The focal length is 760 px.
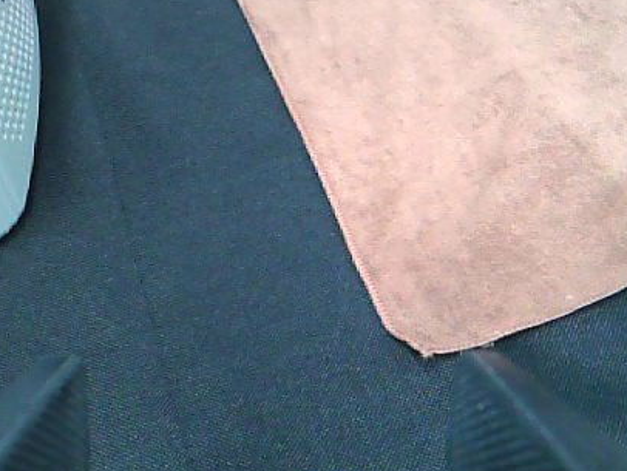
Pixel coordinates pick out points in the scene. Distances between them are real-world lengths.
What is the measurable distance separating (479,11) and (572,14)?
2.49 inches

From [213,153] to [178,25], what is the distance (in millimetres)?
141

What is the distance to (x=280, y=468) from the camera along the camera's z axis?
35.9 centimetres

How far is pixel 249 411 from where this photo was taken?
1.238ft

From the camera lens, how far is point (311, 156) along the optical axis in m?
0.481

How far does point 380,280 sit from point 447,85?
6.44 inches

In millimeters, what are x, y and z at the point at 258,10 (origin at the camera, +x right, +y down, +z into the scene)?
(-42, -172, 575)

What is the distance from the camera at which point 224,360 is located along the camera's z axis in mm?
395

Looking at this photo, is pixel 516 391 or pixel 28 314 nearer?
pixel 516 391

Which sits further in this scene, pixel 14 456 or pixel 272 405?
pixel 272 405

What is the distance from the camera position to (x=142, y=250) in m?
0.441

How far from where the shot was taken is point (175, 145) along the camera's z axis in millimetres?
492

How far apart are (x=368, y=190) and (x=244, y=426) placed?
164 millimetres

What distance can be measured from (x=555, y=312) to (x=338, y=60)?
0.234 m

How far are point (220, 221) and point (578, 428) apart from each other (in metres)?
0.368

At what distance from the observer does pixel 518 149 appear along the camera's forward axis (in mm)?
475

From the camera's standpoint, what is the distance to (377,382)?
38.4 centimetres

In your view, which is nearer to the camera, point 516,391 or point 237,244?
point 516,391

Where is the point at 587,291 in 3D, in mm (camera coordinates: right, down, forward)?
(143, 29, 412)

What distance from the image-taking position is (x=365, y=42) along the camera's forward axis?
0.545m

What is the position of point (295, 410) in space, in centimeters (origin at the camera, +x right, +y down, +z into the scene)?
(-0.9, 8.5, 37.7)

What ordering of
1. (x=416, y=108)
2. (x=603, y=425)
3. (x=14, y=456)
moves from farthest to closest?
(x=416, y=108)
(x=603, y=425)
(x=14, y=456)

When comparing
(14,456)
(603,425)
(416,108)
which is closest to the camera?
(14,456)
